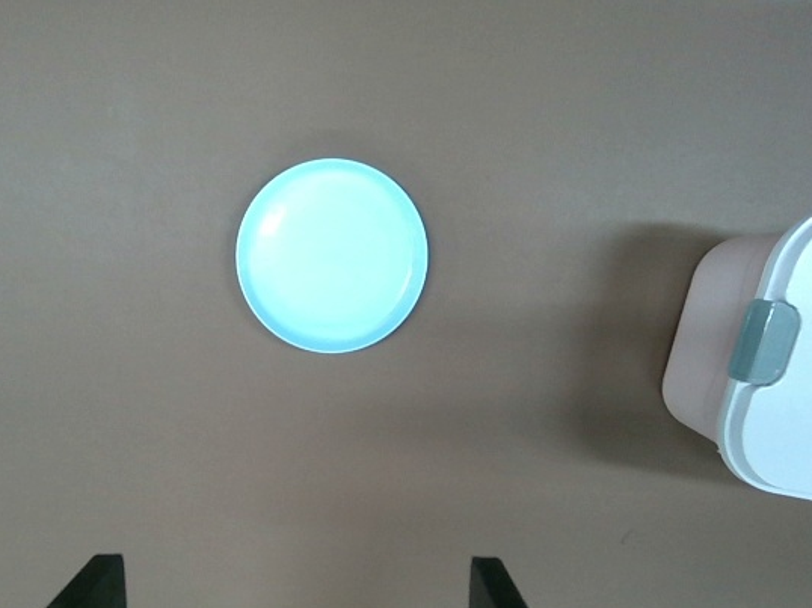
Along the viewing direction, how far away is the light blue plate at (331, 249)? around 22.7 inches
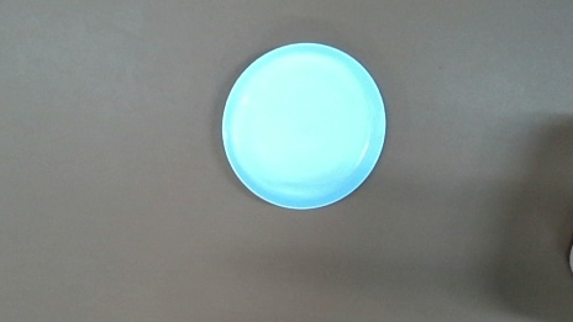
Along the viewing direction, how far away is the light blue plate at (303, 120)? around 21.8 inches
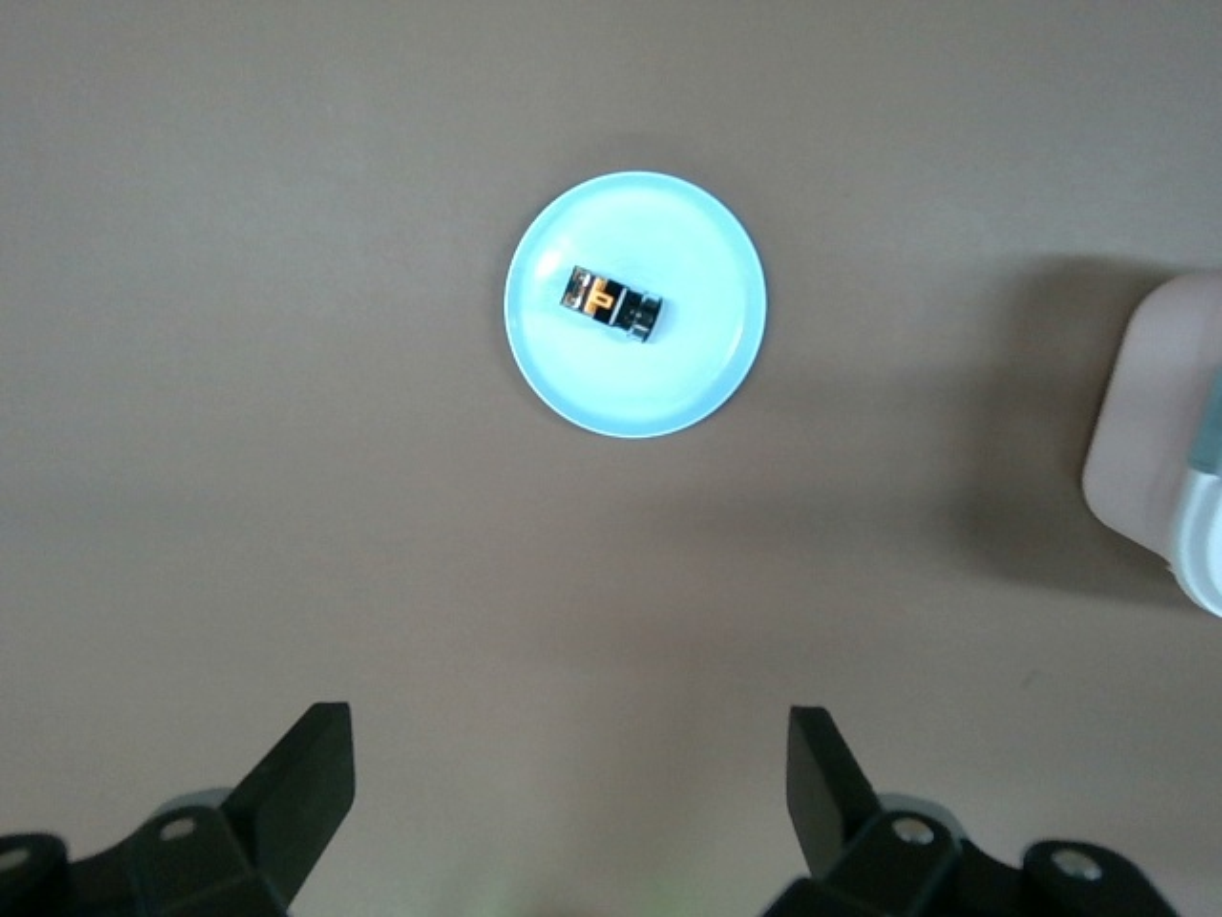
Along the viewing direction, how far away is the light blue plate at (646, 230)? around 20.7 inches
